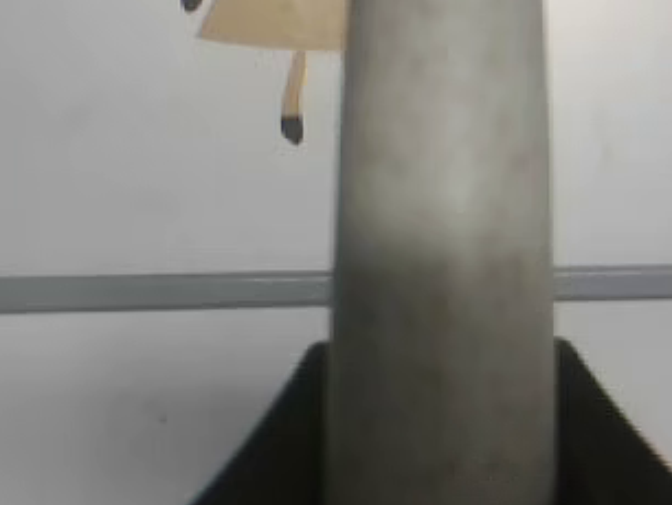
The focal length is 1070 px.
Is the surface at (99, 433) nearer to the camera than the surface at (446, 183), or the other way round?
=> the surface at (446, 183)
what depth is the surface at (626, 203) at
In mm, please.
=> 261 mm
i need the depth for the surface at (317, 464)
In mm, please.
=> 92 mm
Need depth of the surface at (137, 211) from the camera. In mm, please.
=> 268 mm
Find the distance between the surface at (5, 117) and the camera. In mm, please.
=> 268 mm
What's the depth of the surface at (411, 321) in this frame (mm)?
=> 77 mm
